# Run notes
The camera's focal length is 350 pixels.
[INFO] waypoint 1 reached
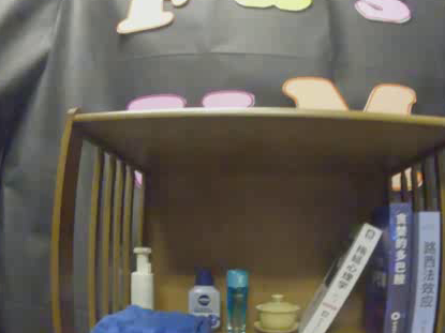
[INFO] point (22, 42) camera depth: 81 cm.
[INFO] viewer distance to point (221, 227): 73 cm.
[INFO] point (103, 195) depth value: 63 cm.
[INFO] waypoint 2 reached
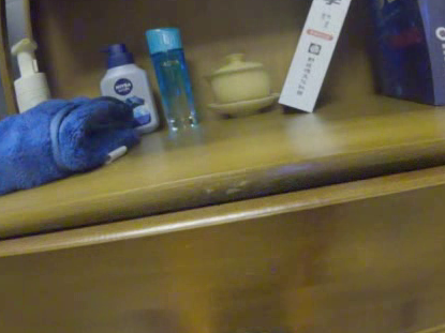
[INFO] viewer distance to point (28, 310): 14 cm.
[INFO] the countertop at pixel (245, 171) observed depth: 15 cm.
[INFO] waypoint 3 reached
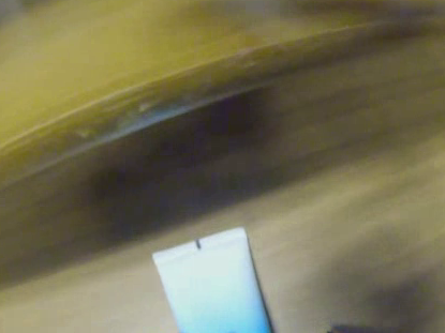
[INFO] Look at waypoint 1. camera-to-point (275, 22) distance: 96 cm.
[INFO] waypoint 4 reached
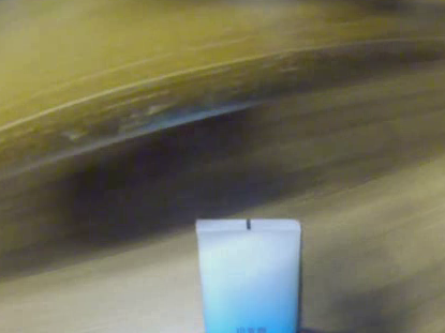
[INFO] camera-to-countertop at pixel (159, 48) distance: 7 cm.
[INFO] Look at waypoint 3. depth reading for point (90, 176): 21 cm.
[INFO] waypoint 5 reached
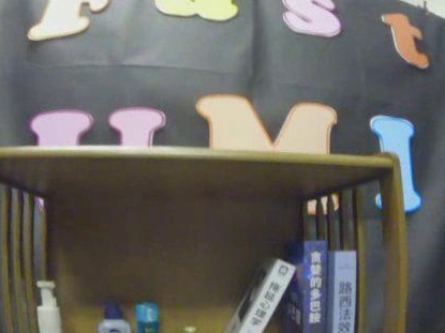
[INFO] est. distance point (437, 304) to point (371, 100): 75 cm.
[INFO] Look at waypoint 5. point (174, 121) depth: 83 cm.
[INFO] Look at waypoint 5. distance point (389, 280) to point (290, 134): 56 cm.
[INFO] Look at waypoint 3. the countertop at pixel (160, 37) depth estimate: 9 cm.
